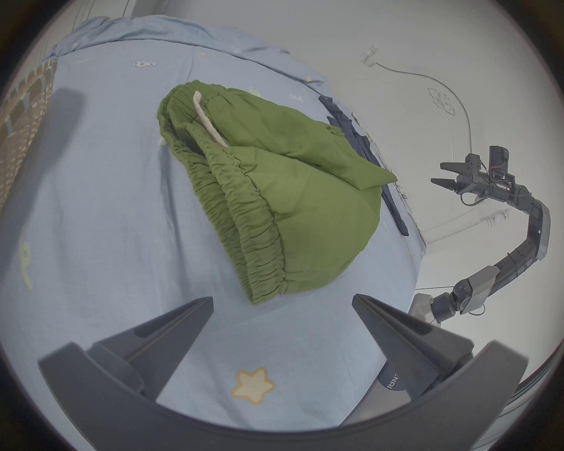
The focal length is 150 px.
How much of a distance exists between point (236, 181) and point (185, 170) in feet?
0.229

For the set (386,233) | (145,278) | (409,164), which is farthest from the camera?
(409,164)

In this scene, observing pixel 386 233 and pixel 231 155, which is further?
pixel 386 233

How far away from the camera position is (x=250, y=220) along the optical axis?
0.096 meters

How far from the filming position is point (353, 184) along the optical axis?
307 mm

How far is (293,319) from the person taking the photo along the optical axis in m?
0.128

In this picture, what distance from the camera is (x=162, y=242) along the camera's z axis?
94 millimetres

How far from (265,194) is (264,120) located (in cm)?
10.7

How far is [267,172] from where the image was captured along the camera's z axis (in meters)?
0.120

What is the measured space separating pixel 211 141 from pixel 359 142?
2.202ft

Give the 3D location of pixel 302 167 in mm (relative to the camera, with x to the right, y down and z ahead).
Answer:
(20, -57, 144)

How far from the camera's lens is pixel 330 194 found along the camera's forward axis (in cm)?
14.5

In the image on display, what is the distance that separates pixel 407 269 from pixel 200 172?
1.821ft

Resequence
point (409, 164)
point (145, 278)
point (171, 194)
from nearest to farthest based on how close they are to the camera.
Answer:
point (145, 278), point (171, 194), point (409, 164)

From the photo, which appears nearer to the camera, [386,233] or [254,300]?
[254,300]

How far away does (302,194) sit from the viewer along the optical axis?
0.405ft

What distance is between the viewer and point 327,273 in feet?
0.474

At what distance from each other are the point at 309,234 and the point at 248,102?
0.167 meters

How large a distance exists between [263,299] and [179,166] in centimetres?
14.0

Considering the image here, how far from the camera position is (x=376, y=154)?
776 millimetres

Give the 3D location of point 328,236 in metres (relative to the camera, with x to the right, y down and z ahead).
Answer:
(0.042, 0.010, 0.132)

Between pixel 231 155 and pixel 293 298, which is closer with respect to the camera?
pixel 231 155

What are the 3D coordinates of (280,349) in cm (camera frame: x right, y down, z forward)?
(-0.2, 10.7, 10.9)
